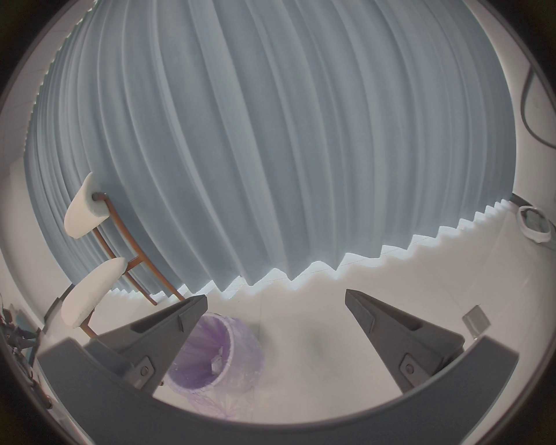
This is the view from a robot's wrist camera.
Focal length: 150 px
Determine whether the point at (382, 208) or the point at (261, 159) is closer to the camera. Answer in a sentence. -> Checking the point at (382, 208) against the point at (261, 159), the one with less depth is the point at (261, 159).
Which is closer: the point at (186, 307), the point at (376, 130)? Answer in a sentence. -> Of the point at (186, 307) and the point at (376, 130), the one in front from the camera's view is the point at (186, 307).
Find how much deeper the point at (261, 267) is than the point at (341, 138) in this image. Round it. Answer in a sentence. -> Depth-wise, the point at (261, 267) exceeds the point at (341, 138) by 11 in.
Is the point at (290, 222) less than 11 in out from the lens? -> No.
